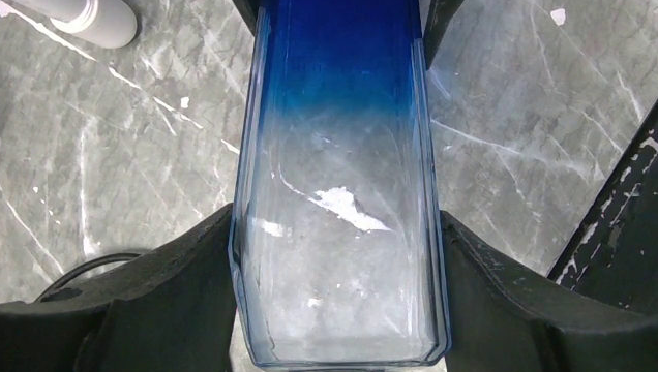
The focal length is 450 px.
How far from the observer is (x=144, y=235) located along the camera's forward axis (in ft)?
1.027

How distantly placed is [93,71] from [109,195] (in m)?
0.088

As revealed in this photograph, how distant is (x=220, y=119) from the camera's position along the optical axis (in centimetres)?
30.0

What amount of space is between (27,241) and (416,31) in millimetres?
317

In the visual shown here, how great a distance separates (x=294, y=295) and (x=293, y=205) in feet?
0.084

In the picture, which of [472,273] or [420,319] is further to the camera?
[420,319]

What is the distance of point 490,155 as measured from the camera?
262mm

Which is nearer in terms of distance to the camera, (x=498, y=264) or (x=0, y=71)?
(x=498, y=264)

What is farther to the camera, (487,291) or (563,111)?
(563,111)

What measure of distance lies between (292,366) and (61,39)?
31.4 centimetres

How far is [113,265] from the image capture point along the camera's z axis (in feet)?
1.030

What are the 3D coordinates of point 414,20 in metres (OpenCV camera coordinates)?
(0.031, -0.060, 0.156)

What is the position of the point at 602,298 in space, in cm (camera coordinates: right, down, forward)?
(15.8, 6.5, 24.9)

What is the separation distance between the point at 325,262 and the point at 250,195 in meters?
0.030

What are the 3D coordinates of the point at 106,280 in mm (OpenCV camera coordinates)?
(-42, 18, 89)

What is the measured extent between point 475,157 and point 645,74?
0.108 metres

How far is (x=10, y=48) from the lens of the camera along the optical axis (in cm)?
33.6

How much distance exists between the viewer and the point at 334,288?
123 mm

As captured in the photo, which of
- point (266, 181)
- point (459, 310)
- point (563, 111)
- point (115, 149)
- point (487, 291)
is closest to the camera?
point (487, 291)

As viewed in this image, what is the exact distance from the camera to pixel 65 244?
32.6 centimetres

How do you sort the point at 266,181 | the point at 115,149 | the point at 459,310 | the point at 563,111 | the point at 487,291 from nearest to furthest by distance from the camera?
the point at 487,291
the point at 459,310
the point at 266,181
the point at 563,111
the point at 115,149

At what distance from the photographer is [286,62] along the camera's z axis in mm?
152

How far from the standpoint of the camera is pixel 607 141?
0.248 m
